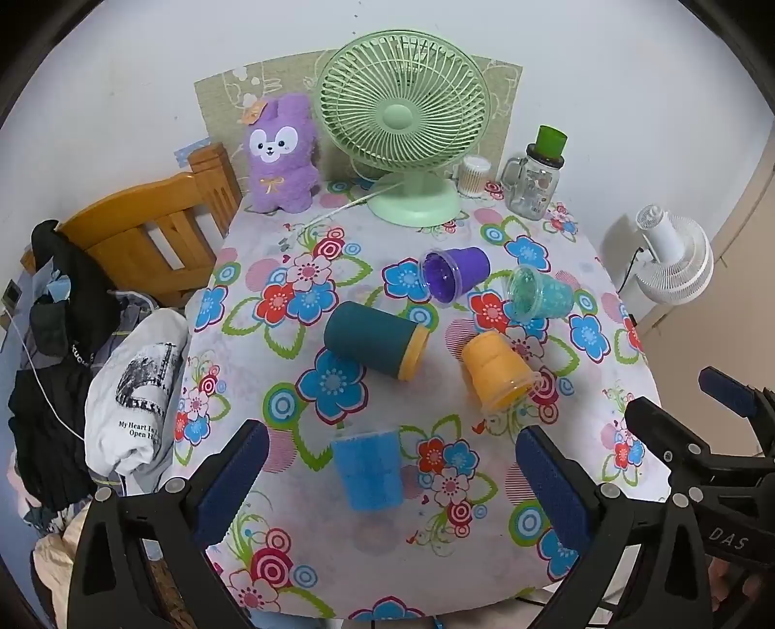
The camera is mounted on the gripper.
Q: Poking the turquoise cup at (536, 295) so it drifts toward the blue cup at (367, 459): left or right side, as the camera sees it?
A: right
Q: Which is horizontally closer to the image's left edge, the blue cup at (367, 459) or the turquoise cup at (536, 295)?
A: the blue cup
